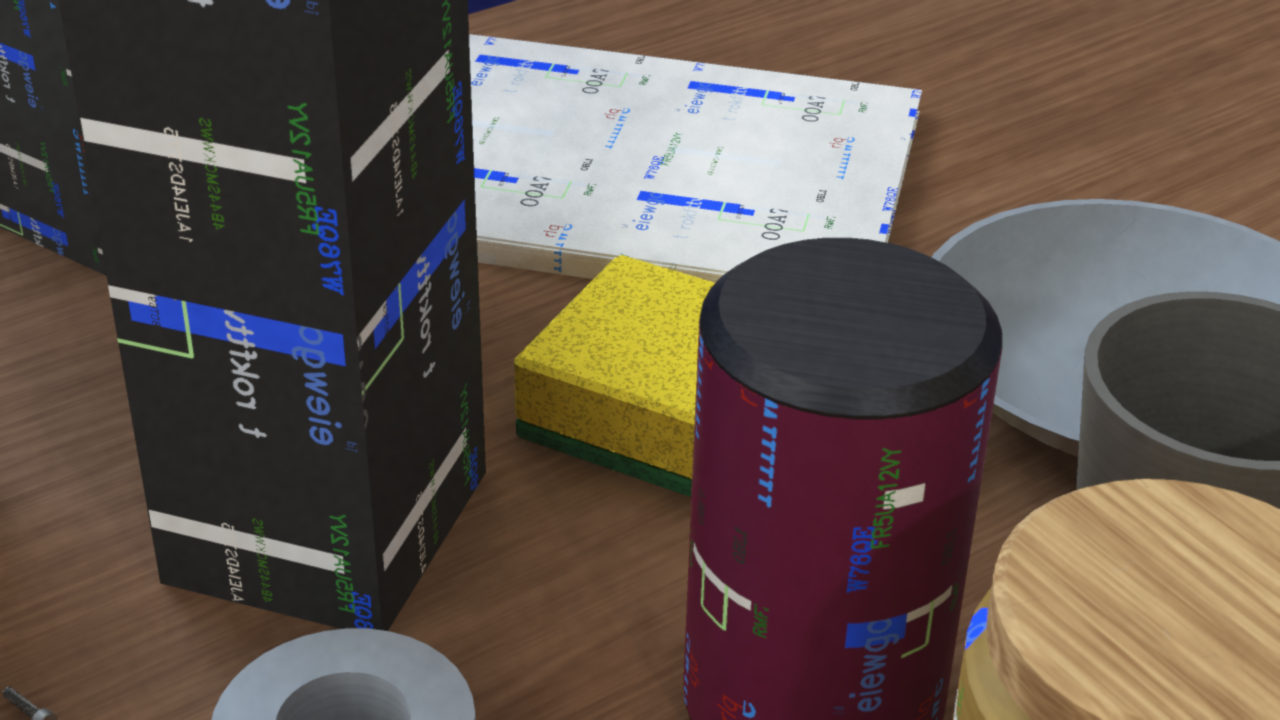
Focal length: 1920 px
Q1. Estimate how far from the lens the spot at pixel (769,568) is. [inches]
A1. approximately 16.7 inches

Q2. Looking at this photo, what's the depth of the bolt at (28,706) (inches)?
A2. approximately 18.8 inches

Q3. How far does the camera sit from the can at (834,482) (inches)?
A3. approximately 15.9 inches

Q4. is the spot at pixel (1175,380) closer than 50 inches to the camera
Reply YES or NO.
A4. YES

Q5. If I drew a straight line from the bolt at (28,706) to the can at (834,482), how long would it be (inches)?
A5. approximately 8.5 inches

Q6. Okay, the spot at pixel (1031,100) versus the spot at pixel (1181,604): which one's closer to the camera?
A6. the spot at pixel (1181,604)

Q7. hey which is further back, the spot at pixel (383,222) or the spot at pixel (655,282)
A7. the spot at pixel (655,282)

